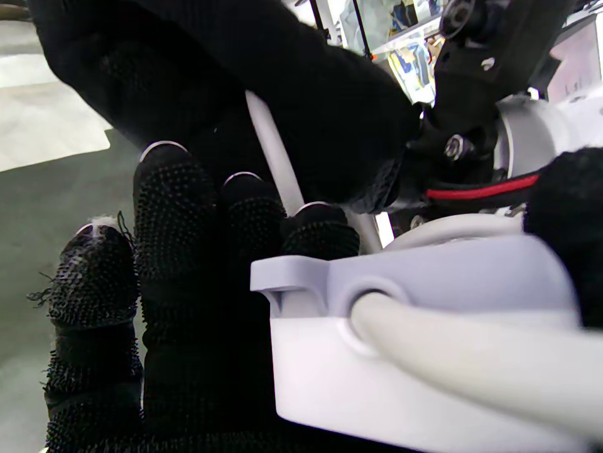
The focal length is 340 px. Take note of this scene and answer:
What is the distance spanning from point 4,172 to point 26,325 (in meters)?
0.259

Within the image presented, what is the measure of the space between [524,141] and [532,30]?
0.036 meters

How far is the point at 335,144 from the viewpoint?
121mm

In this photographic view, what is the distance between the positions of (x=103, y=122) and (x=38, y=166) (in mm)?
159

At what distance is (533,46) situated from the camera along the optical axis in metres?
0.125

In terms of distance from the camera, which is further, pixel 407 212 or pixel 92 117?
pixel 92 117

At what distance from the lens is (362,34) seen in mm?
2133

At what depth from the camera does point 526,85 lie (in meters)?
0.132

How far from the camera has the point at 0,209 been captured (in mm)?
518

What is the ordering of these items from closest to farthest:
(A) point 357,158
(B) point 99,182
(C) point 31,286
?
(A) point 357,158 < (C) point 31,286 < (B) point 99,182

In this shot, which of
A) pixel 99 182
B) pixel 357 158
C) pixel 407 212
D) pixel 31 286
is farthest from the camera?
pixel 99 182

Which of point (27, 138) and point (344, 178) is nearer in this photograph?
point (344, 178)

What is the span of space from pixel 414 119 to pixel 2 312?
646 millimetres

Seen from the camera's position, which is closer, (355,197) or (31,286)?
(355,197)

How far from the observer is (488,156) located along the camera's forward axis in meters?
0.138

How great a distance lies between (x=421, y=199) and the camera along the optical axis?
149mm

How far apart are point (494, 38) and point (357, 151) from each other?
6.3 cm

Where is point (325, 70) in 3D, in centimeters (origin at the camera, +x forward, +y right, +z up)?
(10.9, 0.7, 4.9)

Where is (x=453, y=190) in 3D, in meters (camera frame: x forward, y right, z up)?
(0.137, 0.058, 0.014)

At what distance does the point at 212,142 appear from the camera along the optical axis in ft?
0.368

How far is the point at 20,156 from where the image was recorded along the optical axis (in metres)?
0.554

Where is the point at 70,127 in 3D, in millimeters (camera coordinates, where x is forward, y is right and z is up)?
(624, -446, 191)
